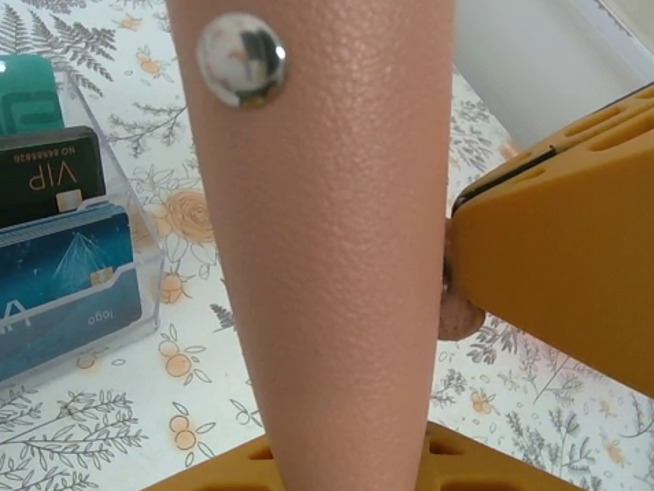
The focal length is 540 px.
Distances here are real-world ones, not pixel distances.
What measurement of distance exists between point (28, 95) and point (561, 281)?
24.4 centimetres

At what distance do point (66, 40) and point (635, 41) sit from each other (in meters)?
0.624

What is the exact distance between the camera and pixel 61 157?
0.770 ft

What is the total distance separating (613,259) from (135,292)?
0.231 meters

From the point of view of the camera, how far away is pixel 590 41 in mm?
676

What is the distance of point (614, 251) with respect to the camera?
6.5cm

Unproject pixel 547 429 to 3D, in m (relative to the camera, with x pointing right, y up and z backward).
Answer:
(0.163, -0.136, -0.389)

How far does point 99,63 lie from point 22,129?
0.140 metres

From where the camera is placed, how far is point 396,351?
0.162ft

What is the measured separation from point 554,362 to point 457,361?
11.7 centimetres

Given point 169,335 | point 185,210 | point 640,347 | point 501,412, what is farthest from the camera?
point 501,412

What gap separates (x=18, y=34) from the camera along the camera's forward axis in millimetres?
339

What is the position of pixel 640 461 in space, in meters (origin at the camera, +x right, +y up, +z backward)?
(0.257, -0.177, -0.426)

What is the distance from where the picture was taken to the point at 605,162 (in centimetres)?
6.4

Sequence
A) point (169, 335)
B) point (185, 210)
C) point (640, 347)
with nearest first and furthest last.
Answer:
point (640, 347)
point (169, 335)
point (185, 210)

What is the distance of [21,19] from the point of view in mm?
347

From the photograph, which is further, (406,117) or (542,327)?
(542,327)

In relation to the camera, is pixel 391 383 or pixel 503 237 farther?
pixel 503 237

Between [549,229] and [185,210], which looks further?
[185,210]

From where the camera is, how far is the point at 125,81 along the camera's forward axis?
0.365 m

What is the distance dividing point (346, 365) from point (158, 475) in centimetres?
22.2

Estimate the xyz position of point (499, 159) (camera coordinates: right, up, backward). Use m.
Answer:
(0.198, 0.098, -0.610)

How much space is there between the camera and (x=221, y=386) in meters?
0.276
